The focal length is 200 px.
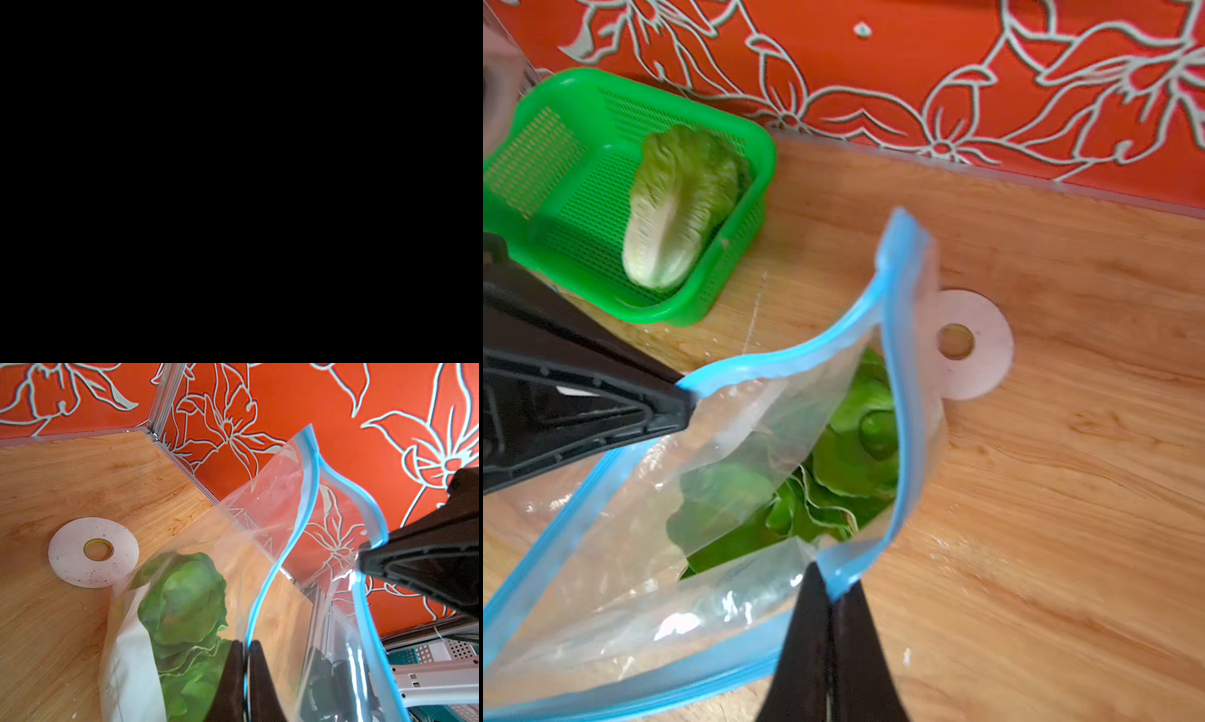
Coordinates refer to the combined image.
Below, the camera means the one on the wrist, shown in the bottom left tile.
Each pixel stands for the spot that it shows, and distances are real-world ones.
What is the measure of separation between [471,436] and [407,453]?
0.10 m

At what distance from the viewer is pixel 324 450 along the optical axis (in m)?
0.49

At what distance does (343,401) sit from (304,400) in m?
0.09

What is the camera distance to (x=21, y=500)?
0.34 meters

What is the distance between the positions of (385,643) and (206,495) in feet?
2.44

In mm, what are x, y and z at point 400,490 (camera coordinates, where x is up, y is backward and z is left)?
(118, -462, -387)

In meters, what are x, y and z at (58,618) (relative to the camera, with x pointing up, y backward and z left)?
(-0.096, -0.289, 0.247)

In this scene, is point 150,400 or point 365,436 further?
point 150,400

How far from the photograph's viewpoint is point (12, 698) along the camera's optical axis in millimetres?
237

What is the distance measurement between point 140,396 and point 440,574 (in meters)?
0.69

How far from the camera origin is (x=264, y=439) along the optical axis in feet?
1.78

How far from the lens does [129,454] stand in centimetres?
51.2

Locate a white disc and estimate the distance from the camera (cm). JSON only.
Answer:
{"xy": [93, 552], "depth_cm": 35.1}

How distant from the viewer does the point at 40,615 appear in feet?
0.92

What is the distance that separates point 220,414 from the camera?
1.838 ft

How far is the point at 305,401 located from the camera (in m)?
0.46

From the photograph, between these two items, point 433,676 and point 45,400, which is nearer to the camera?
point 433,676

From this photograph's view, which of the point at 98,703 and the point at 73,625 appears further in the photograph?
the point at 73,625
